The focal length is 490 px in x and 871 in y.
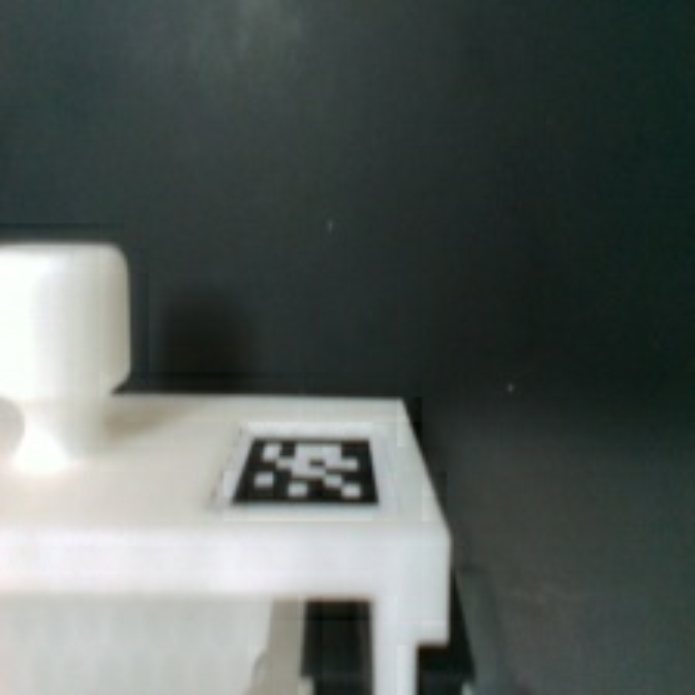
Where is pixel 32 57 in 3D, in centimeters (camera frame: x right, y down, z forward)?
(-6.8, -3.4, 10.4)

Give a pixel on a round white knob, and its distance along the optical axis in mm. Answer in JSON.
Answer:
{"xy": [63, 327], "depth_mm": 70}

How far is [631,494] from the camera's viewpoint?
0.339ft

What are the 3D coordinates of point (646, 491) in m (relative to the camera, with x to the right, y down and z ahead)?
(0.062, 0.018, 0.103)

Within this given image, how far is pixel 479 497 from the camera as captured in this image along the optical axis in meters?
0.105

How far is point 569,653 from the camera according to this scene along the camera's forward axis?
0.107 meters

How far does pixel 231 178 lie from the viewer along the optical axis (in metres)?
0.103

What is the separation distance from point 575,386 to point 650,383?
0.015 metres

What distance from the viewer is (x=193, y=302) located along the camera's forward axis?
0.106 m

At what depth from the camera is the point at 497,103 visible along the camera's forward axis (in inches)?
3.88

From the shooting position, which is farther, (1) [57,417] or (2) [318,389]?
(2) [318,389]

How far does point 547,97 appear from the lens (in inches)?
3.85

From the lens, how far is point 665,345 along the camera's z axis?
0.100 meters

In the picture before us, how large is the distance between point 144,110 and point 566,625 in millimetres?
109

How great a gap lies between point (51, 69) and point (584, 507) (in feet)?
0.408

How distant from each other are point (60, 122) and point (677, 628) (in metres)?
0.145

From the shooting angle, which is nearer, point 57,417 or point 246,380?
point 57,417
